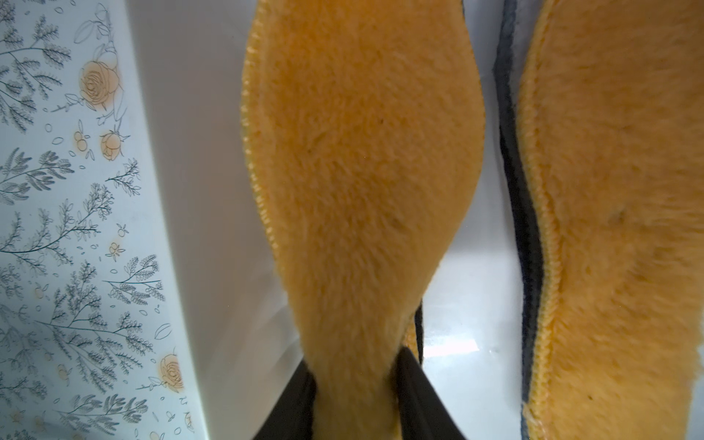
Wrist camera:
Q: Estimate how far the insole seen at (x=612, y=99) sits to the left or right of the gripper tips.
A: 9.3 cm right
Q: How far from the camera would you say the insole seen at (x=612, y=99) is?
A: approximately 9.0 cm
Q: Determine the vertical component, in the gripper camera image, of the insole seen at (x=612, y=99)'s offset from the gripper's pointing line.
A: 8.5 cm up
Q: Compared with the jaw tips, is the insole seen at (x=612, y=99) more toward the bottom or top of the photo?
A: top
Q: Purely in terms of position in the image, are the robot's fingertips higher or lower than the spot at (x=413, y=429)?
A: higher
